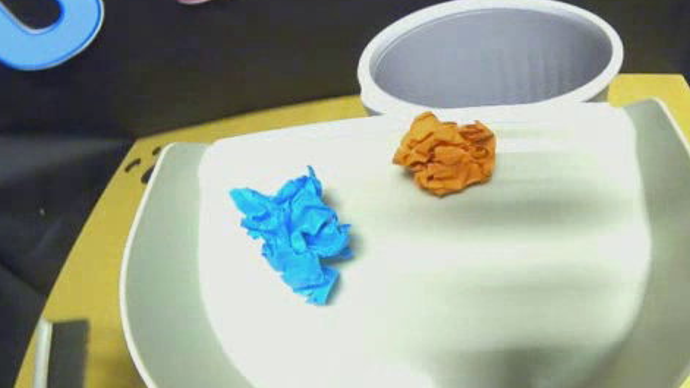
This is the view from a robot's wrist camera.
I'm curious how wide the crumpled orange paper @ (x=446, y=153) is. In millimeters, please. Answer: 34 mm.
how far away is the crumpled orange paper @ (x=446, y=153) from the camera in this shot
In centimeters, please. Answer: 15.5 cm.
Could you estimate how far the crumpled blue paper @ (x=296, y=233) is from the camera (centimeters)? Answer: 15.4 cm.
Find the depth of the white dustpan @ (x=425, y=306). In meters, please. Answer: 0.150 m.
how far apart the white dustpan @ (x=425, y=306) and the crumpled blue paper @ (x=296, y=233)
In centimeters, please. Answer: 5.1 cm.
